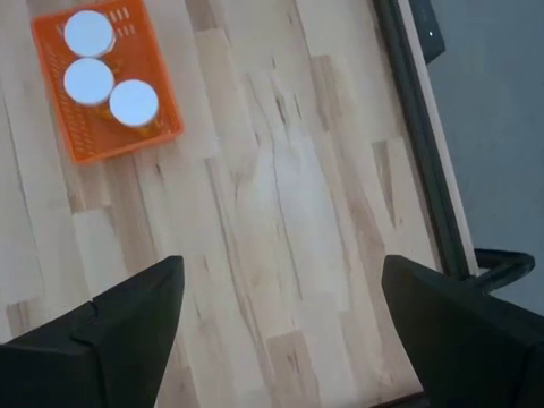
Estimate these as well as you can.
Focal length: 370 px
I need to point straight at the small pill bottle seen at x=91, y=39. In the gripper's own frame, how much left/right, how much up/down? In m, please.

0.161m to the left, 0.083m up

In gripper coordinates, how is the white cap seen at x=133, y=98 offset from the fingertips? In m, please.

0.120m to the left, 0.030m up, 0.265m forward

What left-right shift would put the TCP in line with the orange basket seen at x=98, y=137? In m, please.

0.180m to the left

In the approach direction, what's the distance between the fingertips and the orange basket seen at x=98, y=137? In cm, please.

about 31.6cm

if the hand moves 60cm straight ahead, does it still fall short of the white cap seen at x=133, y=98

nope

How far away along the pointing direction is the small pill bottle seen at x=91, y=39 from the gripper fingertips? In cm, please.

about 28.6cm

